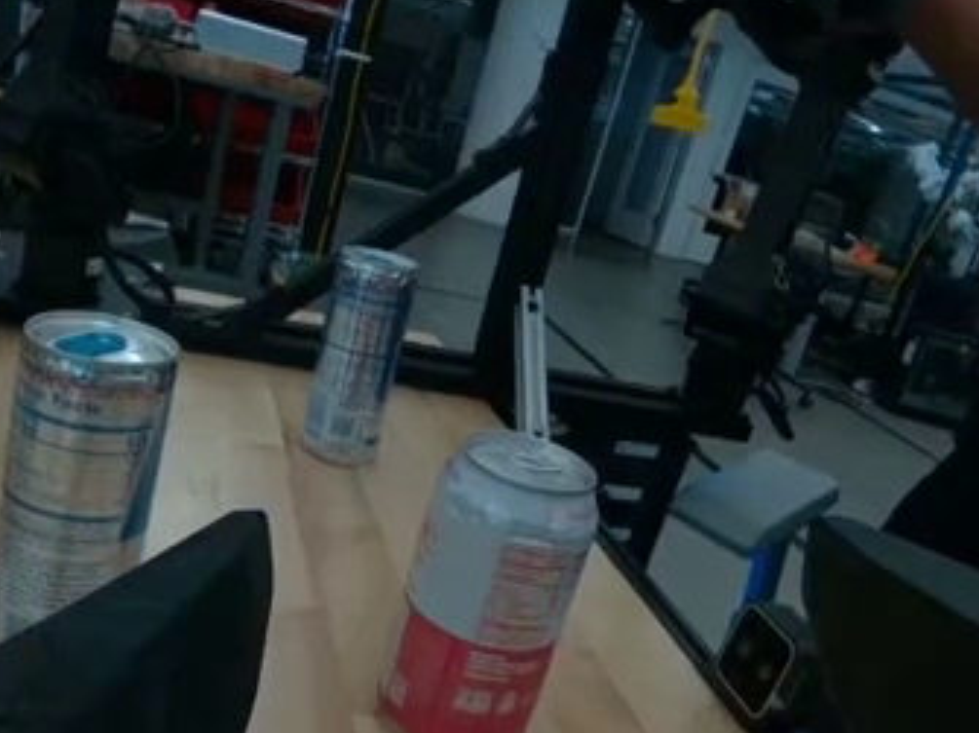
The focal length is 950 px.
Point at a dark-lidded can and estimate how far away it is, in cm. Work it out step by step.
Pixel: (94, 389)
Endpoints: (6, 473), (153, 494)
Apparent size = sqrt((153 - 6)^2 + (494 - 473)^2) = 148 px
Actual size ≈ 4.9 cm
Distance = focal length * actual size / apparent size = 950 * 4.9 / 148 = 31.5 cm
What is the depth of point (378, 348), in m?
0.61
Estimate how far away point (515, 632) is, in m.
0.36
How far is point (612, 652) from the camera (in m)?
0.49
